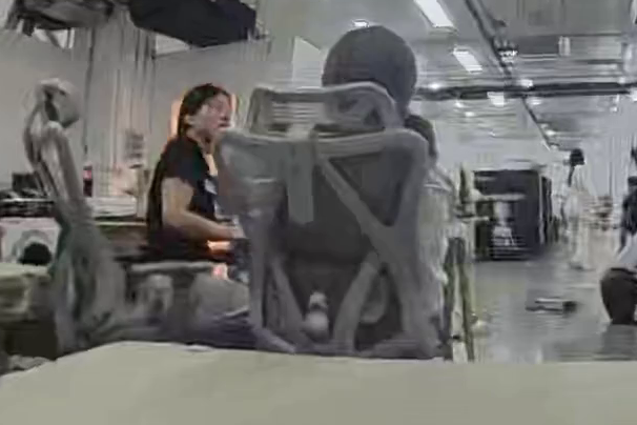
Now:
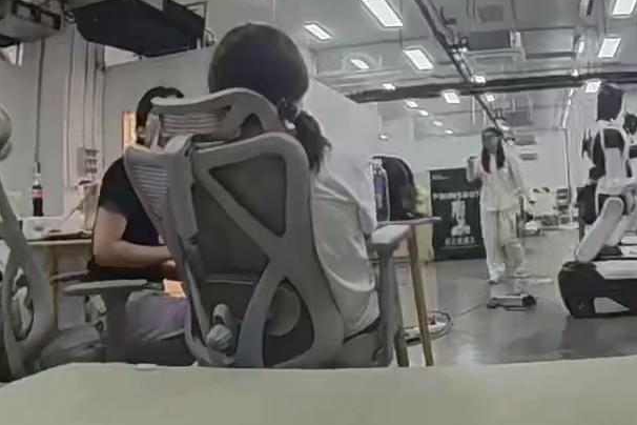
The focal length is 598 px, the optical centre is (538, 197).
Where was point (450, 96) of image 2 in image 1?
[497, 98]
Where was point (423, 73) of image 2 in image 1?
[470, 74]
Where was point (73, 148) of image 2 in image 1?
[120, 133]
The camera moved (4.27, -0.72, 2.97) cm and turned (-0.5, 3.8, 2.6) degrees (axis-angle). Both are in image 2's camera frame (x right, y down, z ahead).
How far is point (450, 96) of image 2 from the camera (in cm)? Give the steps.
In image 1: (497, 98)
Lens distortion: small
Corrected for the turn = (497, 98) rotated by (0.5, -3.8, -2.6) degrees = (452, 95)
Disparity in x = 452 - 450 = 2 px, too small to triangulate
Estimated depth ≈ 801.6 cm
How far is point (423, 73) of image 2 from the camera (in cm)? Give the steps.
In image 1: (470, 74)
Lens distortion: small
Corrected for the turn = (470, 74) rotated by (0.5, -3.8, -2.6) degrees = (424, 71)
Disparity in y = 71 - 73 = -2 px, too small to triangulate
Estimated depth ≈ 833.0 cm
